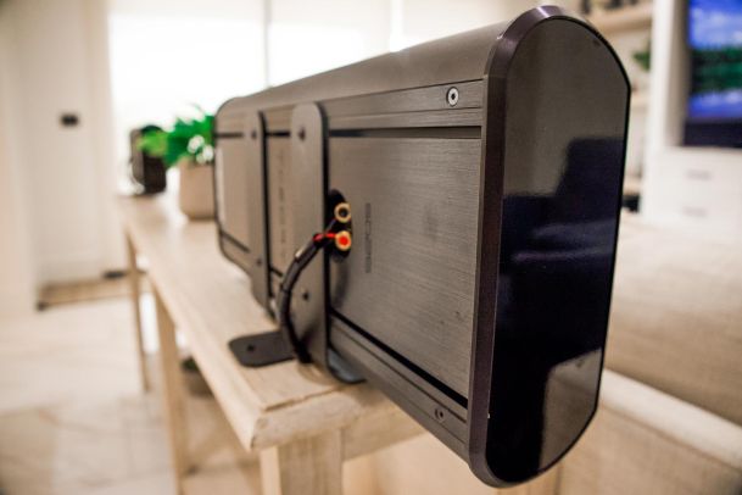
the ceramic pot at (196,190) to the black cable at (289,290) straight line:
65.4 cm
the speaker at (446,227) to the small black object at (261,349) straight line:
23.2 cm
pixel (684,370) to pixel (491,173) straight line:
26.0 cm
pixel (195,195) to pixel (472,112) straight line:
82.9 cm
